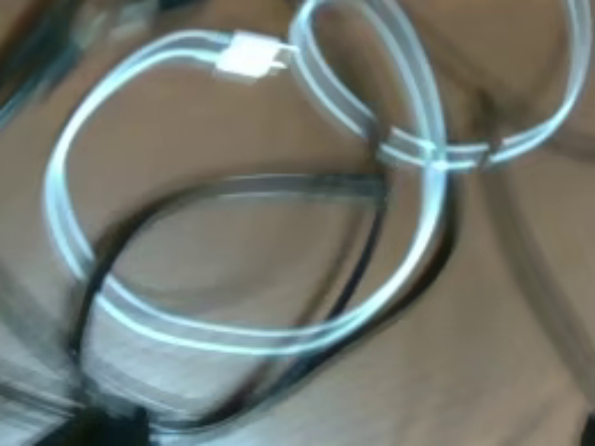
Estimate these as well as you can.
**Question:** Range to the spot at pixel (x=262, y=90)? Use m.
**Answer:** 0.273 meters.

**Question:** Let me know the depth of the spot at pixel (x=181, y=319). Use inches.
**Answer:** 10.6 inches.

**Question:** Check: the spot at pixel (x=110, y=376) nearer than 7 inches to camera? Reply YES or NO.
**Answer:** NO.

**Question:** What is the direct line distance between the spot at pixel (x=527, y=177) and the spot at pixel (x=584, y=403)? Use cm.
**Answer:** 11.3 centimeters.

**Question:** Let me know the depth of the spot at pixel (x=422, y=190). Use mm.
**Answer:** 301 millimeters.

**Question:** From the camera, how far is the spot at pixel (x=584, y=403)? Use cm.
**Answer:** 34.3 centimeters.

